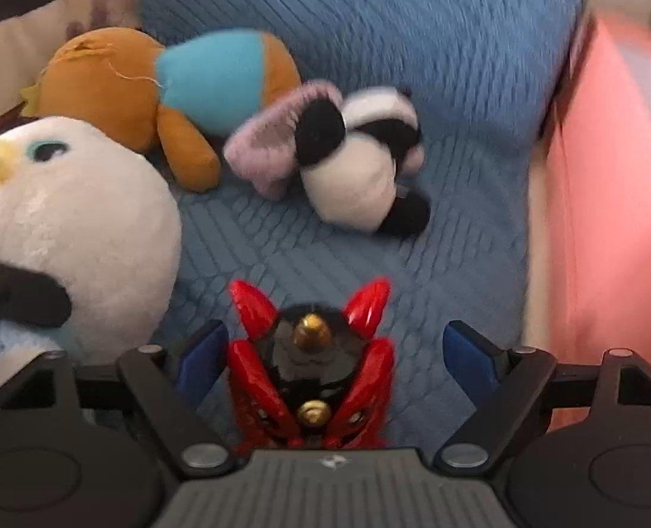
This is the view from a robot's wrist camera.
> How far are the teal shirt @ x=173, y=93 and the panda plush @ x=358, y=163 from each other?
13.4 cm
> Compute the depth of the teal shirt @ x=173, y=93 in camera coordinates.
26.3 cm
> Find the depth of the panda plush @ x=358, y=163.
23.3 cm
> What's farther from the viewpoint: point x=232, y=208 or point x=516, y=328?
point x=232, y=208
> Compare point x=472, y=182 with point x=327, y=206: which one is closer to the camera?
point x=327, y=206
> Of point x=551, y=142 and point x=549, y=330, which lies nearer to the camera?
point x=549, y=330
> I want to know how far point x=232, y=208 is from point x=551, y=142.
22.5 cm
